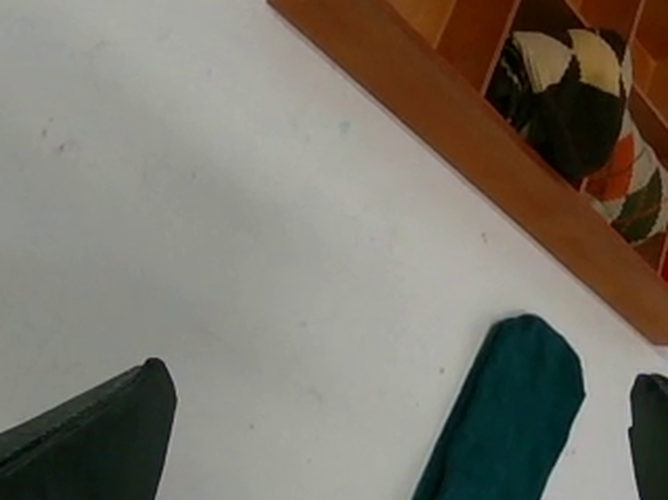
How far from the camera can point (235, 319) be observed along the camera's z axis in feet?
1.109

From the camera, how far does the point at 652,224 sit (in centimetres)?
44.6

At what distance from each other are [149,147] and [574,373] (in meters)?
0.263

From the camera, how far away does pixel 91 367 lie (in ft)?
0.991

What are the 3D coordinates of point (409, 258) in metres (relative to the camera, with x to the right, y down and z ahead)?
(0.037, 0.004, 0.397)

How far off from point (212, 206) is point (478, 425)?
174 millimetres

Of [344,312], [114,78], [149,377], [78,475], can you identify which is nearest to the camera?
[78,475]

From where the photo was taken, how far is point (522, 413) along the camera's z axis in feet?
1.387

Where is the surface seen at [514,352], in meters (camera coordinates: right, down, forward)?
(0.094, 0.054, 0.419)

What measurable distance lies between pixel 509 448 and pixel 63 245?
0.244 meters

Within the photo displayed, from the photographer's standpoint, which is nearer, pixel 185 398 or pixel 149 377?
pixel 149 377

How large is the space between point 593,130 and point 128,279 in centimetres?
22.2

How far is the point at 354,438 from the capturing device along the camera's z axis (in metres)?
0.371

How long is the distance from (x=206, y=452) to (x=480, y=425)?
0.479 feet

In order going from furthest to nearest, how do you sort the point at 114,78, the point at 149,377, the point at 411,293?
the point at 411,293 → the point at 114,78 → the point at 149,377

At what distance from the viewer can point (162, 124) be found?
32.4cm

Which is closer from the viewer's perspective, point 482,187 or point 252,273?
point 252,273

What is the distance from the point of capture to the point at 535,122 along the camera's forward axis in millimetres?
382

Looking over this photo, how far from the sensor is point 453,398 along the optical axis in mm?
411

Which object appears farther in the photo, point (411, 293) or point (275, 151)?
point (411, 293)

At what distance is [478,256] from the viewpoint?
0.426 metres

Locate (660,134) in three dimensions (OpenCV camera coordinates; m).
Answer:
(0.192, -0.068, 0.466)

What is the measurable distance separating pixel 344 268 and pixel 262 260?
0.139 feet
